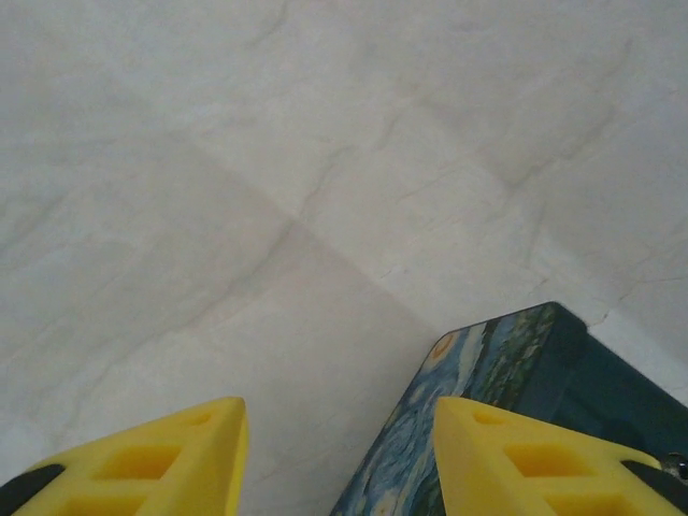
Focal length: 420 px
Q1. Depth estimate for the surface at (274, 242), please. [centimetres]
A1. 29.7 cm.

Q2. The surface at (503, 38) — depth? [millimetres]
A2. 397 mm.

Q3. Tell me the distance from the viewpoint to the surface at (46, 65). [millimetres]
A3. 309 mm.

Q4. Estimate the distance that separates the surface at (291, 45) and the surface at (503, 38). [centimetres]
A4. 20.3 cm.

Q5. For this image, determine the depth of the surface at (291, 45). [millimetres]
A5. 353 mm.

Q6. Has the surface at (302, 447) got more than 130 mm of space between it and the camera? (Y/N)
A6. Y.

